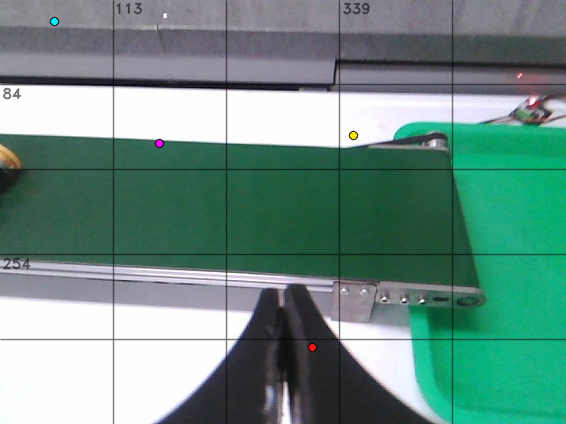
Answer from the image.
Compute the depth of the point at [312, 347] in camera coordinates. 8.2 cm
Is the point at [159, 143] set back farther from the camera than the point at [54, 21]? no
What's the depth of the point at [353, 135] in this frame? 53.7 cm
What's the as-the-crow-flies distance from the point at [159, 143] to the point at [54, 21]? 25.0 cm
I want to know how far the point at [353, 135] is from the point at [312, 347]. 47.6 cm
